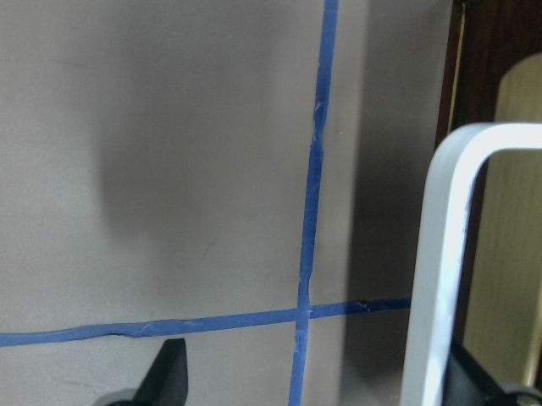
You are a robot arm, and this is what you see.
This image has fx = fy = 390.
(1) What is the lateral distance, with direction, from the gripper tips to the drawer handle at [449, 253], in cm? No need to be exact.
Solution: The lateral offset of the drawer handle at [449, 253] from the gripper fingertips is 6 cm right.
